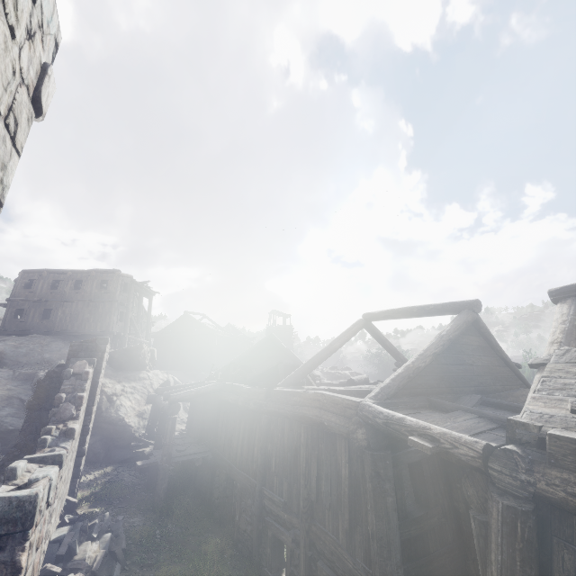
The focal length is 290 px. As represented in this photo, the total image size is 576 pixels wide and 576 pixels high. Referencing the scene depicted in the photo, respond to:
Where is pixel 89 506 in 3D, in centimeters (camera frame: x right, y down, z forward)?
(-789, 868, 1145)

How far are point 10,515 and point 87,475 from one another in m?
14.5

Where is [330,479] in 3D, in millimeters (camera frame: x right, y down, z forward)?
(993, 4444, 6691)

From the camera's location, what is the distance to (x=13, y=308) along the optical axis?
25.4 metres

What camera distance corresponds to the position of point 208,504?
12.4 m

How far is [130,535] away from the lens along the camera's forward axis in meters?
9.52

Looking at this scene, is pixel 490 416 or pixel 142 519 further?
pixel 142 519

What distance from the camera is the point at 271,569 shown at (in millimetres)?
7805

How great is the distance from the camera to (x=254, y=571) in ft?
27.2

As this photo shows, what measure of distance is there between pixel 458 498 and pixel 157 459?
453 inches

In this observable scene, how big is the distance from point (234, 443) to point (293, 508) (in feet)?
14.8

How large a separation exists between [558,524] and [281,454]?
6530 mm

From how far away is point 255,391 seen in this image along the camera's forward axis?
35.7 feet

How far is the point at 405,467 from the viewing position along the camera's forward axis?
15039mm

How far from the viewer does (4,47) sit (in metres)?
1.40

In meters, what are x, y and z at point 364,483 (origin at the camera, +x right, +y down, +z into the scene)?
(1.56, 3.97, 5.84)

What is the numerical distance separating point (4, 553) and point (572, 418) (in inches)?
285

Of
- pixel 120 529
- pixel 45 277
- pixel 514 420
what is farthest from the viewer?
pixel 45 277

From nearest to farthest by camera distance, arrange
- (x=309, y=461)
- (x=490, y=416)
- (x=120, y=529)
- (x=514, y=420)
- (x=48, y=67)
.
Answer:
1. (x=48, y=67)
2. (x=514, y=420)
3. (x=490, y=416)
4. (x=309, y=461)
5. (x=120, y=529)

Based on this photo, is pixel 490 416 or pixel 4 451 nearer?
pixel 490 416

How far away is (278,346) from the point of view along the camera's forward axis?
2023 cm

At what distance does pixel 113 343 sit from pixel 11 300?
901 cm

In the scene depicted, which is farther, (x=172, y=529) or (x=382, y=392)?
(x=172, y=529)
